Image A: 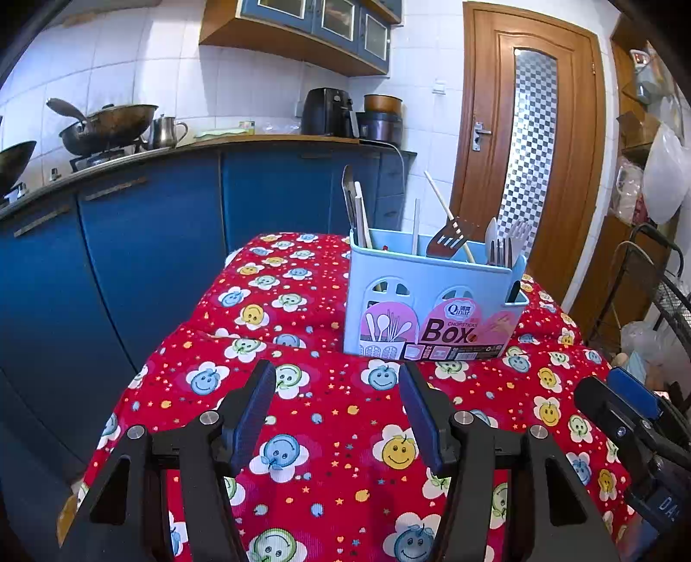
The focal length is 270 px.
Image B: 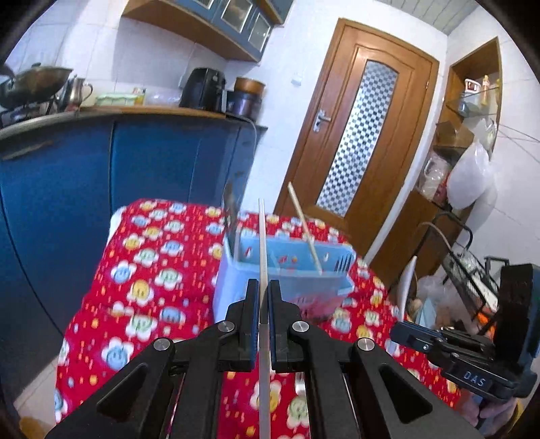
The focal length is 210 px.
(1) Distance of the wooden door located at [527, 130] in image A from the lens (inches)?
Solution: 37.8 inches
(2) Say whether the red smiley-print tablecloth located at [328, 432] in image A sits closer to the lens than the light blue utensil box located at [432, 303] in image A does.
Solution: yes
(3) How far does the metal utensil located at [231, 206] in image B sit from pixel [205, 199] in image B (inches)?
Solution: 40.2 inches
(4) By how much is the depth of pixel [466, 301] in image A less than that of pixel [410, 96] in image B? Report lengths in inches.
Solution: 31.3 inches
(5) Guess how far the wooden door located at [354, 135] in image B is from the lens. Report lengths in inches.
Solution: 51.3 inches
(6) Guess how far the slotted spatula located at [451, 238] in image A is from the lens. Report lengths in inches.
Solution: 7.4 inches
